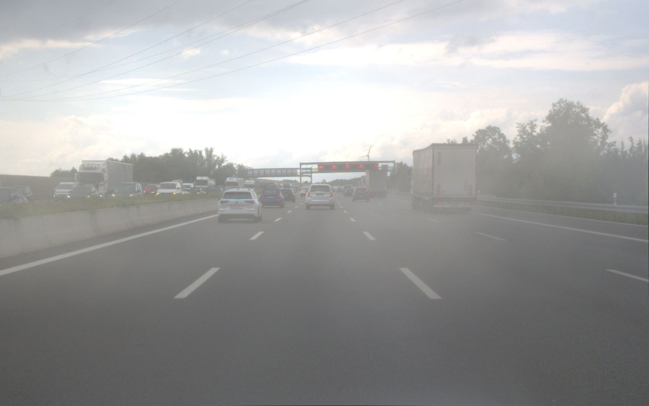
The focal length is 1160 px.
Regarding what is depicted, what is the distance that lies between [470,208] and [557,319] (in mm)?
51492

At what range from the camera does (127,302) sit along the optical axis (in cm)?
1546

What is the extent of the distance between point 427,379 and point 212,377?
5.66 feet

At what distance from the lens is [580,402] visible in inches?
326

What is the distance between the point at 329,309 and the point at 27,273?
7.58 metres

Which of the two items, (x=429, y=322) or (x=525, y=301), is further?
(x=525, y=301)

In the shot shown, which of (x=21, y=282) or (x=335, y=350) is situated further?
(x=21, y=282)

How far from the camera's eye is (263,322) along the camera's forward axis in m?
13.0

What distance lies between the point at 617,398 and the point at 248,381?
279 cm

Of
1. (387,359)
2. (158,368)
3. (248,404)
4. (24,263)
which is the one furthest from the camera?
(24,263)

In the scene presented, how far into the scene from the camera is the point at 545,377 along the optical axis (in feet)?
30.8

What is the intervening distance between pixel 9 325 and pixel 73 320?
0.76 meters

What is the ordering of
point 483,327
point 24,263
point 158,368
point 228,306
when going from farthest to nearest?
point 24,263, point 228,306, point 483,327, point 158,368

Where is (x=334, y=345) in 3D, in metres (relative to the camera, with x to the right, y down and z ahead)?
(0.11, 1.40, 11.14)

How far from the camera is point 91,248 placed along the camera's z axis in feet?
91.7

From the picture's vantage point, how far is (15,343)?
37.2ft

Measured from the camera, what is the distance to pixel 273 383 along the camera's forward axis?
903 centimetres

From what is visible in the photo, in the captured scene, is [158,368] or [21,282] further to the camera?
[21,282]

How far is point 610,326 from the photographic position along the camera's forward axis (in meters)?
12.8

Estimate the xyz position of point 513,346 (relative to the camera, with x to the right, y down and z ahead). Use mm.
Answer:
(1867, 1437, 11327)

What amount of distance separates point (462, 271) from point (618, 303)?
19.4 ft

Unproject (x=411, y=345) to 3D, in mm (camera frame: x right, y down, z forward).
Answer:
(868, 1418, 11277)

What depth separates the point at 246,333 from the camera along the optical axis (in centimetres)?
1219
